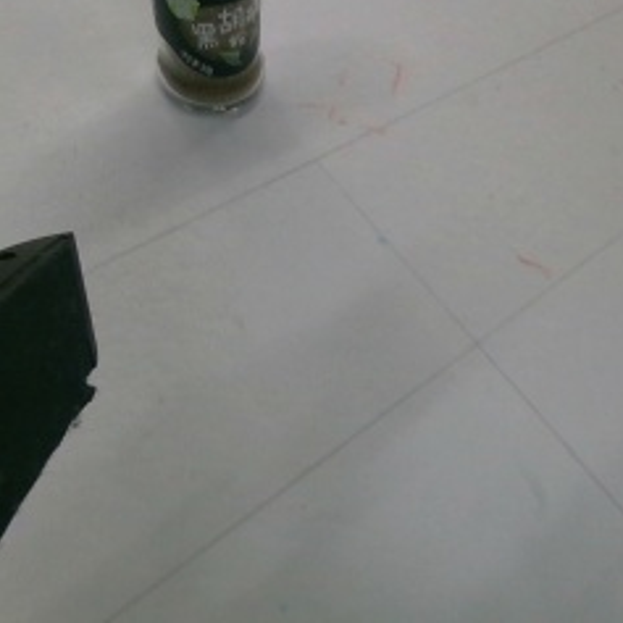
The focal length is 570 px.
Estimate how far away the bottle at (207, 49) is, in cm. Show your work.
Physical size ≈ 3.7 cm
Opposite edges: (157, 53), (260, 46)
Size in pixels = √((260 − 157)² + (53 − 46)²) = 103 px
Distance = focal length × physical size ÷ size in pixels = 570 × 3.7 ÷ 103 = 20.5 cm
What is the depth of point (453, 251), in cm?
20.9
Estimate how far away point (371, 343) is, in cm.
18.8
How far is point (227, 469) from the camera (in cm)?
16.4
